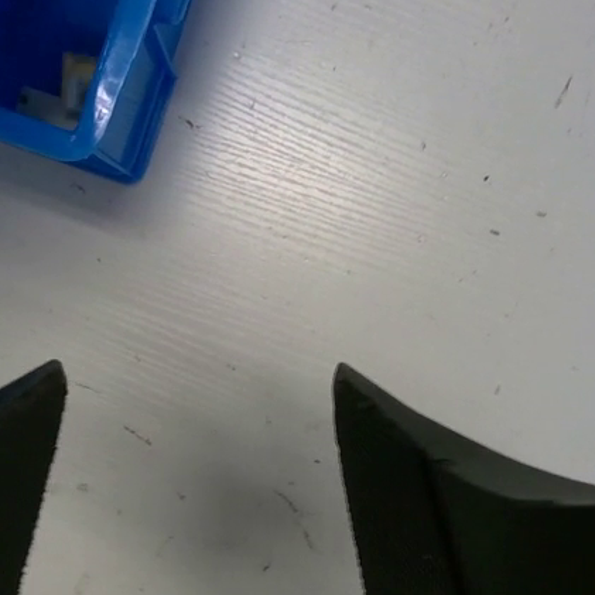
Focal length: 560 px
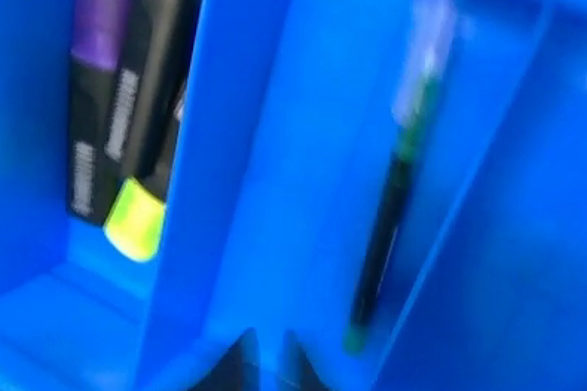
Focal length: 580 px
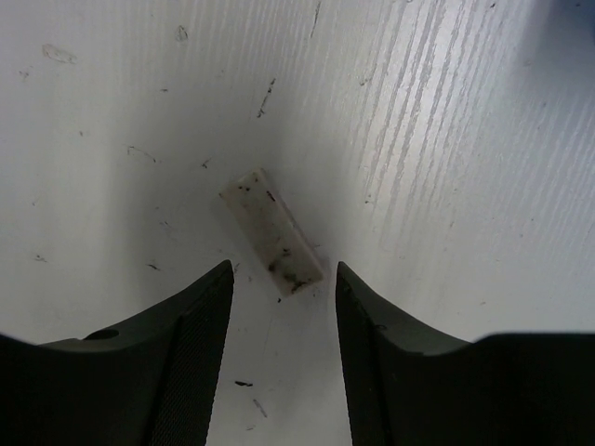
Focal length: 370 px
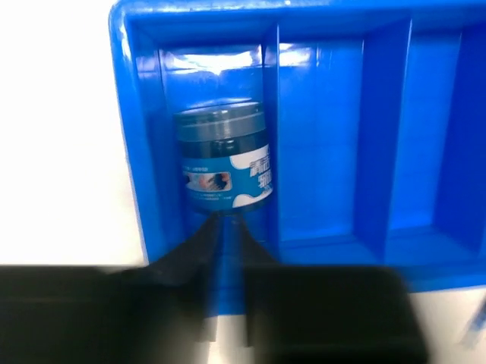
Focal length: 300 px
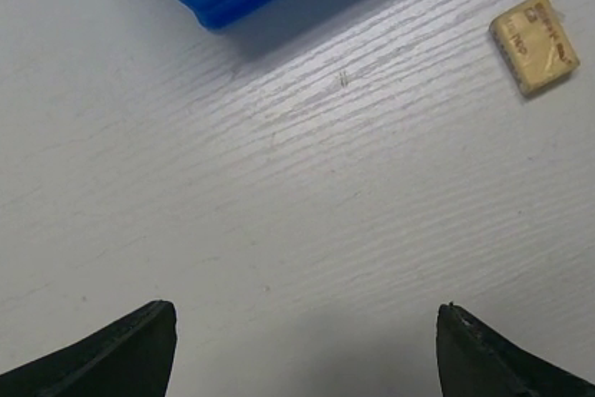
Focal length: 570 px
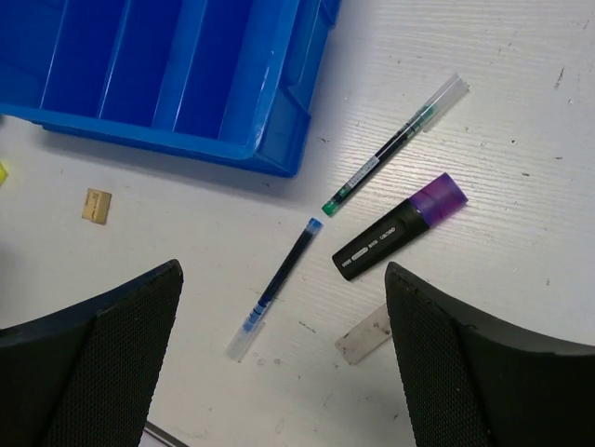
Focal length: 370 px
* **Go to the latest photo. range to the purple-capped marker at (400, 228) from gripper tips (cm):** 14
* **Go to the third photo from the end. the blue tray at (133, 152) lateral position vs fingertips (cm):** left 5
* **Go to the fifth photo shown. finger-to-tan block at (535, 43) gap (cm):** 15
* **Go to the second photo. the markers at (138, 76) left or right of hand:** left
